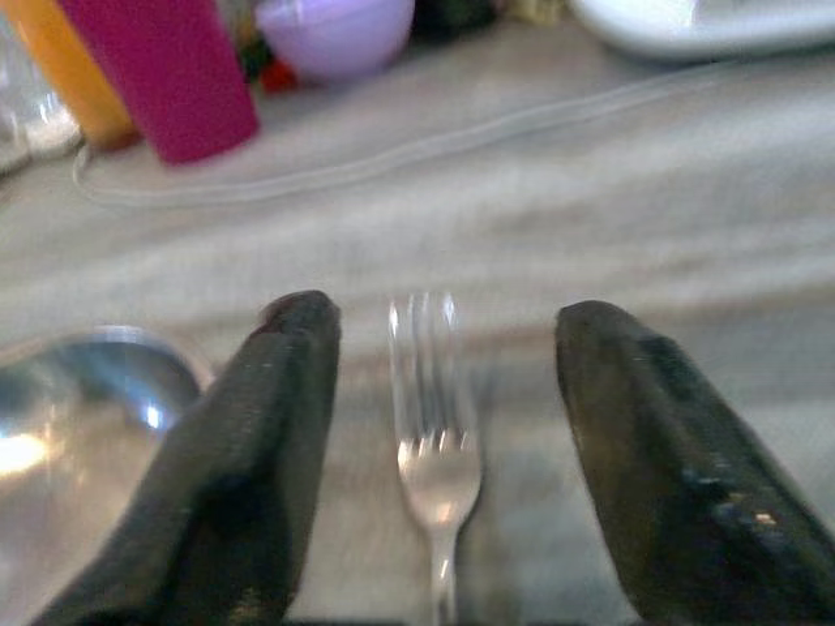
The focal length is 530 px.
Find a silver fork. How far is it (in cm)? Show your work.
Pixel: (439, 462)
Edges: (398, 462), (479, 454)
Size in the image = sqrt((479 - 398)^2 + (462 - 454)^2) = 81 px
Real size: about 2.3 cm
Depth = focal length * real size / size in the image = 530 * 2.3 / 81 = 15.0 cm
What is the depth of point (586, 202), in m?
0.24
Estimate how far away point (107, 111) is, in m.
0.44
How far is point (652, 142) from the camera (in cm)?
26.6
